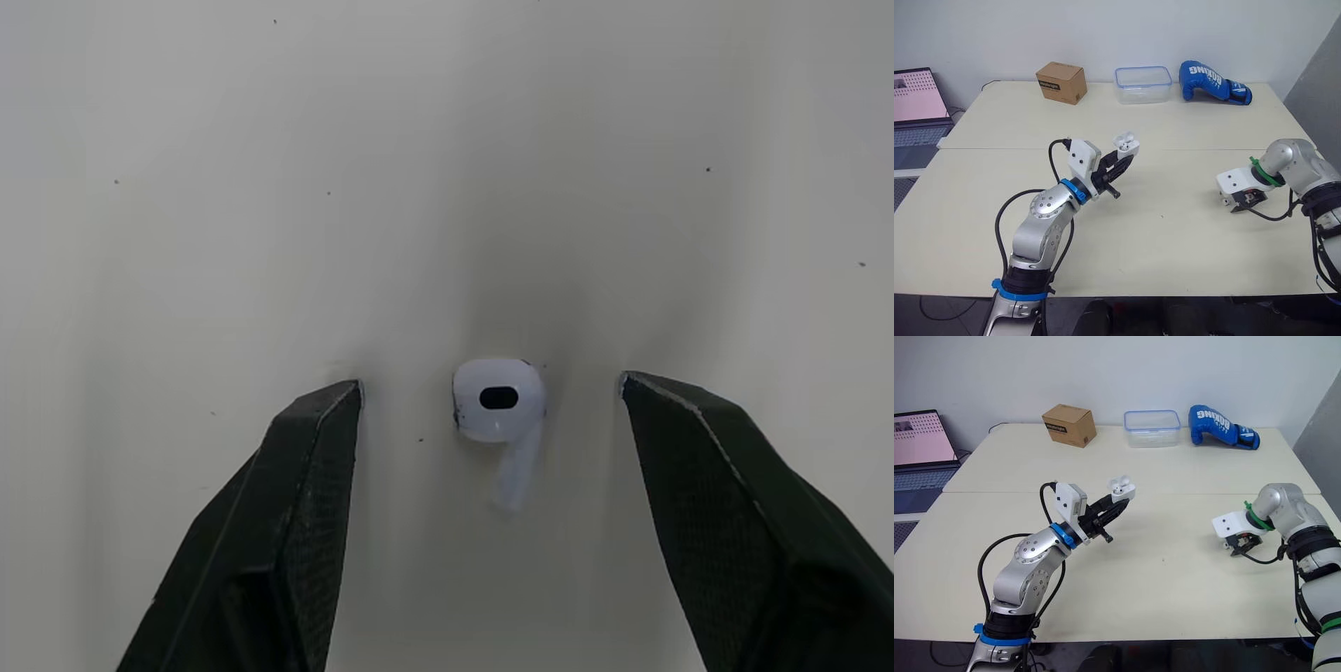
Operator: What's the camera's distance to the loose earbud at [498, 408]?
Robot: 4.0 inches
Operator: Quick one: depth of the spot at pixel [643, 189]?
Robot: 3.8 inches
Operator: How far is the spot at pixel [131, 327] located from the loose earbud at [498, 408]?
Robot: 2.8 inches
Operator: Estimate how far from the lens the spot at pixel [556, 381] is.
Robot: 4.1 inches
